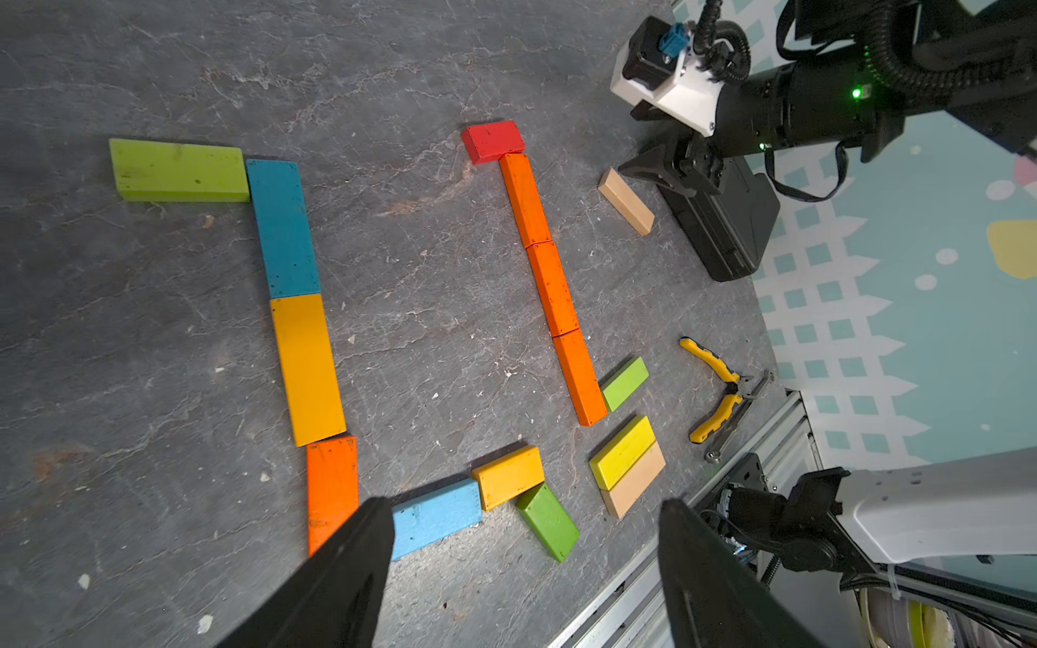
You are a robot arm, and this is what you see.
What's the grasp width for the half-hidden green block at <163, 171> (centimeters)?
3 cm
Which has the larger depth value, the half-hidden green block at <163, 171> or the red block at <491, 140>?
The red block
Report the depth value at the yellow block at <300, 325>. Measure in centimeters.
24 cm
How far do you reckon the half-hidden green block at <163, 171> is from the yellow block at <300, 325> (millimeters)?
111 mm
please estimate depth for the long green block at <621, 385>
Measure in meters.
0.40 m
